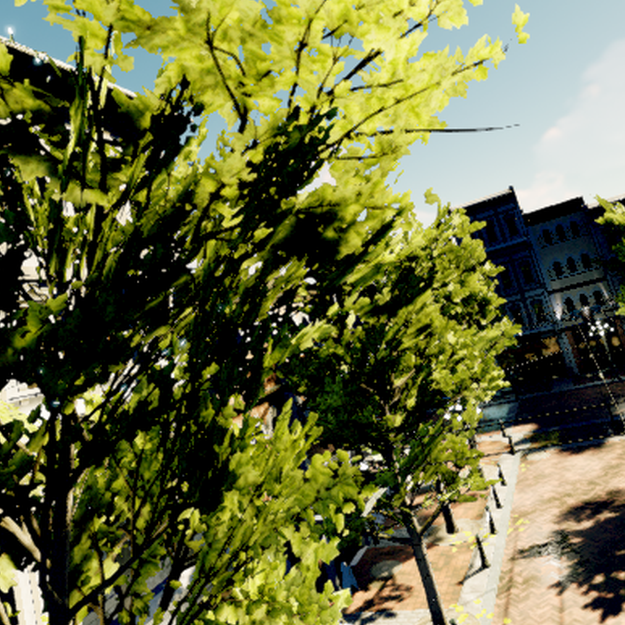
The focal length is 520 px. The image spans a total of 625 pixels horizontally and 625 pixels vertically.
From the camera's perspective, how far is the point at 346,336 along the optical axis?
39.3ft

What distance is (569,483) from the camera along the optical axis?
770 inches

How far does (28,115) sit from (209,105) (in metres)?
3.28

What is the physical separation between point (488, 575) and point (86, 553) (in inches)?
485

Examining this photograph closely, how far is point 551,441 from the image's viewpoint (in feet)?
81.1

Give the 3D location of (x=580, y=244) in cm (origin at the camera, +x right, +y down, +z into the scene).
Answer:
(1966, -505, 3637)

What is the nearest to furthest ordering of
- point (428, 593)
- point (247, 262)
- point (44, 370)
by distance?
point (44, 370) < point (247, 262) < point (428, 593)

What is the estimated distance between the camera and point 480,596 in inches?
555

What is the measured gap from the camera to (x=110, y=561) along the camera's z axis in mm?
5950

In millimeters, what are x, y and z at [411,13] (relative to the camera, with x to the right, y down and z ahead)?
(647, -1957, 3129)

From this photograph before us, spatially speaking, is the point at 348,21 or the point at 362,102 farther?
the point at 362,102

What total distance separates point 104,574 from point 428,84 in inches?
228

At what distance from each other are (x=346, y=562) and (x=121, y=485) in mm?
13752

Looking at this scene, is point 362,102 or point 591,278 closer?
point 362,102

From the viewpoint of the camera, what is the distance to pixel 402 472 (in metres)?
12.1

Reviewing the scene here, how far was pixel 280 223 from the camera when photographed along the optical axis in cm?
428

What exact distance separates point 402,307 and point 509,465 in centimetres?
1394

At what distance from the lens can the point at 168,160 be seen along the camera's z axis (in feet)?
10.6

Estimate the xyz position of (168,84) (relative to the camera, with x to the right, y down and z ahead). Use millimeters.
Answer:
(-907, -1454, 3176)

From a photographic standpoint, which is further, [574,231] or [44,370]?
[574,231]

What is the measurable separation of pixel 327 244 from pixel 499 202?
3755cm

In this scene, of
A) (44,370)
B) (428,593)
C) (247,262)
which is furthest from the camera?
(428,593)

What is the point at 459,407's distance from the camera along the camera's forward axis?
2077 cm
